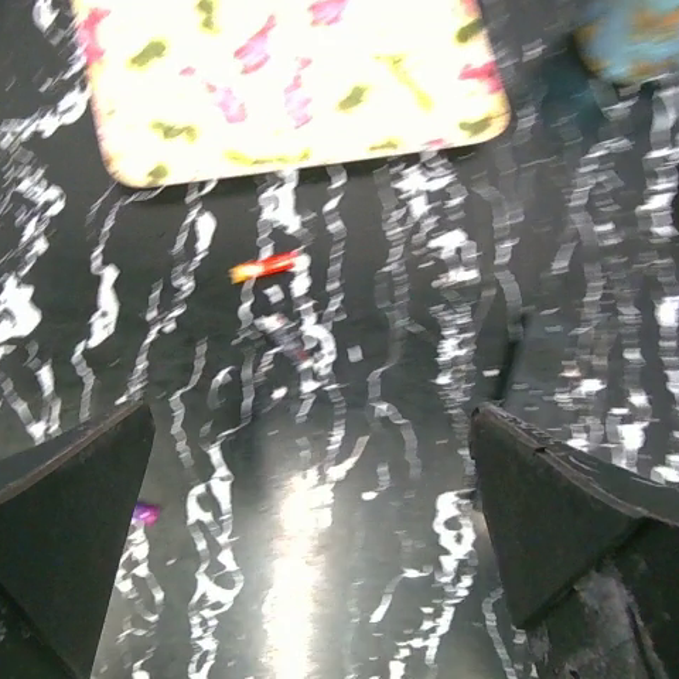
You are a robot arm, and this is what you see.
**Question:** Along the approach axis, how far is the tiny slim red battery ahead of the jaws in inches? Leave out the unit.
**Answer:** 8.0

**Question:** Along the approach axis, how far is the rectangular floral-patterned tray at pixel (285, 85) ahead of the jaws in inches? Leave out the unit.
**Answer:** 12.9

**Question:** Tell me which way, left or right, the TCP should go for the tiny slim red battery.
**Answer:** left

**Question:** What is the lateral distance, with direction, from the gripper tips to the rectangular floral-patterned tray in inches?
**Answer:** left 0.9

